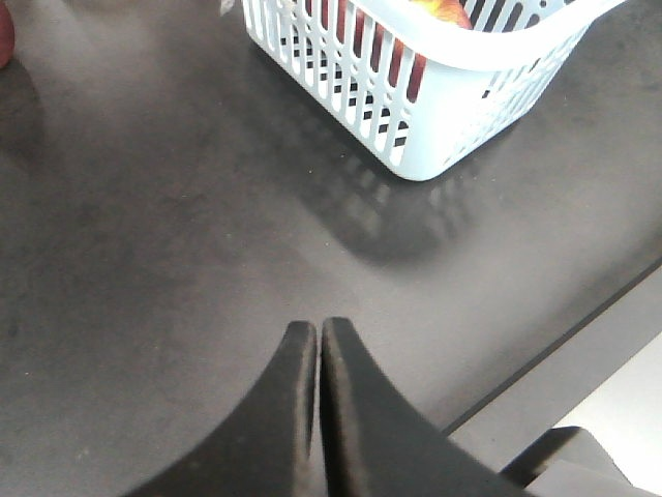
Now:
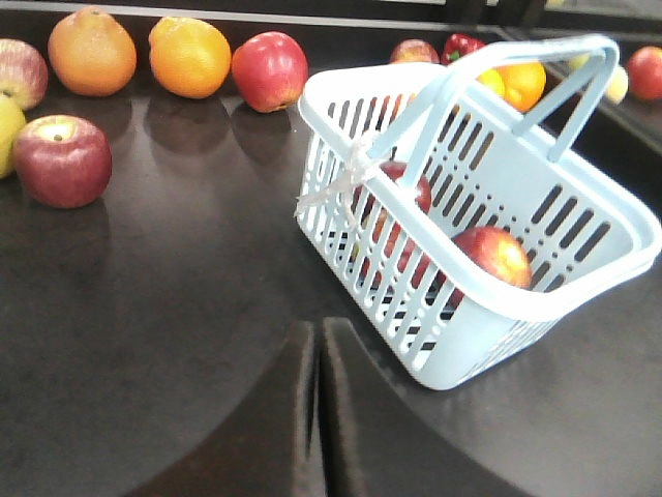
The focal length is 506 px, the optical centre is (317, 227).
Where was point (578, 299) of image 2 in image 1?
[557, 29]
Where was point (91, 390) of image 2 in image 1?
[66, 251]
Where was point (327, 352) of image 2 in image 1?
on the gripper
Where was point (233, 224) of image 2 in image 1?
[171, 52]
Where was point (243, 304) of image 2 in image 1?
[203, 136]
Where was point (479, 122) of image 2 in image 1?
out of view
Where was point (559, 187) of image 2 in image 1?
out of view
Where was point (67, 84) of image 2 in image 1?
out of view
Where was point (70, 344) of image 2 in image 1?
[31, 213]
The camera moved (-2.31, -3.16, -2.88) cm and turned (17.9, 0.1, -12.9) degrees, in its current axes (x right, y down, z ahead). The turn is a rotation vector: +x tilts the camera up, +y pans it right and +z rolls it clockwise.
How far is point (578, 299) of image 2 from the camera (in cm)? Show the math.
In image 1: (557, 29)
Lens distortion: small
With the camera's turn undone = (557, 29) rotated by (-17.9, -0.1, 12.9) degrees = (562, 249)
Parallax in y = 249 - 299 = -50 px
Pixels from centre = 249 - 227 = 22 px
Depth = (focal length * move down - pixels from centre * move ahead) / parallax = (506 * (-3.16) - 22 * (-2.88)) / (-50) = (-1598.96 - (-63.36)) / (-50) = -1535.6 / (-50) = 30.7 cm
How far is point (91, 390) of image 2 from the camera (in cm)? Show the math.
In image 1: (66, 251)
Lens distortion: small
With the camera's turn undone = (66, 251) rotated by (-17.9, -0.1, 12.9) degrees = (36, 354)
Parallax in x = 36 - 91 = -55 px
Pixels from centre = 36 - 317 = -281 px
Depth = (focal length * move right - pixels from centre * move ahead) / parallax = (506 * (-2.31) - (-281) * (-2.88)) / (-55) = (-1168.86 - 809.28) / (-55) = -1978.14 / (-55) = 36.0 cm
